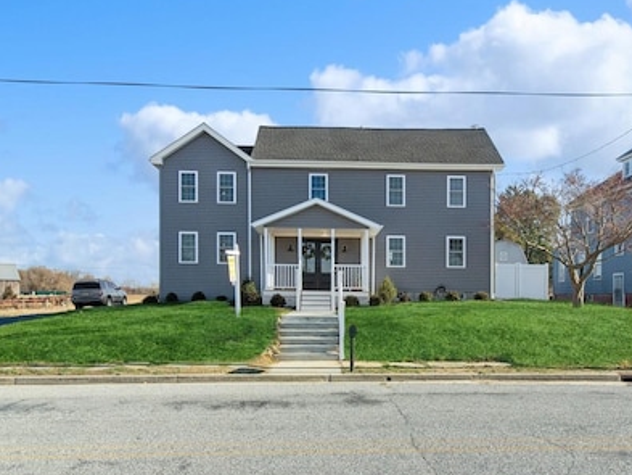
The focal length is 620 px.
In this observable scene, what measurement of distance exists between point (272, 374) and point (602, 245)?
1734 centimetres

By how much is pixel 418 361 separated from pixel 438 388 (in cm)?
291

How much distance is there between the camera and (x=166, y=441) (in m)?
7.31

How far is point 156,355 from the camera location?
15.0 metres

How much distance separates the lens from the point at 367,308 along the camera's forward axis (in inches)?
901

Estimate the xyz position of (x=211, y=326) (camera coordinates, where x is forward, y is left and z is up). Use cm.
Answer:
(1760, 296, -251)

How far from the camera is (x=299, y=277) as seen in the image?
79.3ft

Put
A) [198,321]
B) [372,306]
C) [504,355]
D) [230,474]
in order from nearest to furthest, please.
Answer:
[230,474] < [504,355] < [198,321] < [372,306]

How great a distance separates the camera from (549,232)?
26.0m

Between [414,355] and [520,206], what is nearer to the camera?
[414,355]

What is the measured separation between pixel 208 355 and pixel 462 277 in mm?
15558

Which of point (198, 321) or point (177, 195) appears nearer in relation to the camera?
point (198, 321)

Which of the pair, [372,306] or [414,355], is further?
[372,306]

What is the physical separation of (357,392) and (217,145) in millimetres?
18509

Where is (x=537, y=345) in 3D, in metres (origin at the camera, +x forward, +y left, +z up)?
(15.26, -5.55, -2.69)

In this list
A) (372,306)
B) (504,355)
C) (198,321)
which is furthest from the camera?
(372,306)

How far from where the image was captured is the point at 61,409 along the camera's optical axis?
380 inches

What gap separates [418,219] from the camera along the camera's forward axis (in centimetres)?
2774

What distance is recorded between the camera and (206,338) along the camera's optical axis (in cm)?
1618

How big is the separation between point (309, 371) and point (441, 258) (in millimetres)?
15356

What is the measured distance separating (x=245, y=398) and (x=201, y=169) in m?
18.4

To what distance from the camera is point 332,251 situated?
83.7 feet

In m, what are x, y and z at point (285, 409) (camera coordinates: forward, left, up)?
(9.36, 0.46, -2.61)
